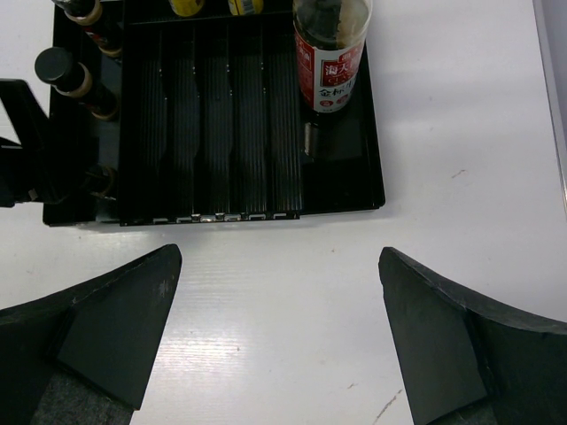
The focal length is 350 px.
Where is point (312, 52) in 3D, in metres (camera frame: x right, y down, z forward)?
(0.019, -0.137, 0.302)

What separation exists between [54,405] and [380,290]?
1.243 ft

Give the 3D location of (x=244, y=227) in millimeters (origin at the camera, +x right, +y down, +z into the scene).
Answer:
(-57, 20, 434)

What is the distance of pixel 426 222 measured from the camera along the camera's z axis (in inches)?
16.62

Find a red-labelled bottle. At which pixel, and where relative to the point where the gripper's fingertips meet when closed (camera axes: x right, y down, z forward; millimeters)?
(330, 53), offset (39, -153, 147)

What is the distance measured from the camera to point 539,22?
0.450 metres

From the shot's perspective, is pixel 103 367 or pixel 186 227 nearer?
pixel 103 367

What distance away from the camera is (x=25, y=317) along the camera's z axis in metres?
0.073

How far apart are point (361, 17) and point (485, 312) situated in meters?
0.262

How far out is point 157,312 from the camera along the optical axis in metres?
0.127

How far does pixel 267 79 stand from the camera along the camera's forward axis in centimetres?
44.9

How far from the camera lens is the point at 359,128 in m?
0.438

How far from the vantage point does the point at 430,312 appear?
94 mm

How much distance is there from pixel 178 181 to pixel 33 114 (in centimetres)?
17.8

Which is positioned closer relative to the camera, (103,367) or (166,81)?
(103,367)

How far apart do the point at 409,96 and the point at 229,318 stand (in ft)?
1.170

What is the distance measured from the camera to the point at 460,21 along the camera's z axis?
45.2 centimetres

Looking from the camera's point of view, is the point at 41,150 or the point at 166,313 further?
the point at 41,150
